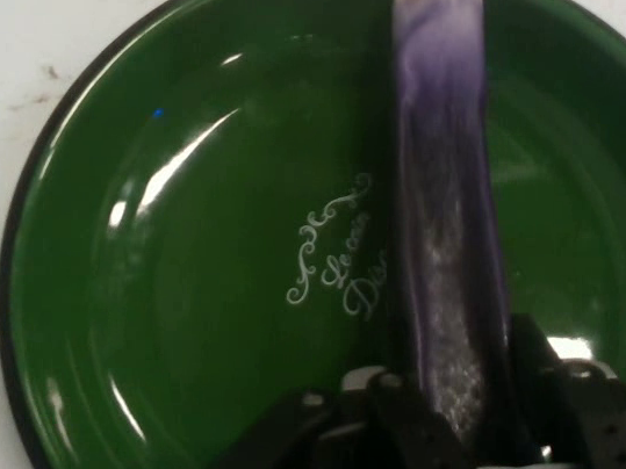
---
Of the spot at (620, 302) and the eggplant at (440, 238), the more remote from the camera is the spot at (620, 302).
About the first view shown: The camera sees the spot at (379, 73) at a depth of 26 centimeters.
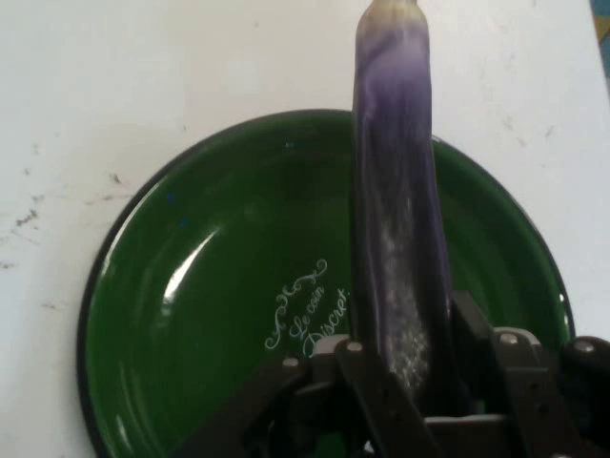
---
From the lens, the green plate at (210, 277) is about 29 centimeters away.
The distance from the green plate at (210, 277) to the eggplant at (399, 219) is 14 centimeters.
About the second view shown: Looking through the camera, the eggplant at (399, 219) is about 19 centimeters away.
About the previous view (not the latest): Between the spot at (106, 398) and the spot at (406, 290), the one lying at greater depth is the spot at (106, 398).
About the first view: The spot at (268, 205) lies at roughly 24 centimeters from the camera.
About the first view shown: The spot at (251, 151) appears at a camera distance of 25 centimeters.
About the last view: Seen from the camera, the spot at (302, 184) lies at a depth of 31 centimeters.
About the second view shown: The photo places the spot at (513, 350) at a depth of 13 centimeters.
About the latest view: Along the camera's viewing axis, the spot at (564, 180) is 33 centimeters out.
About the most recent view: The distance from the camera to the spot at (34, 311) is 29 centimeters.
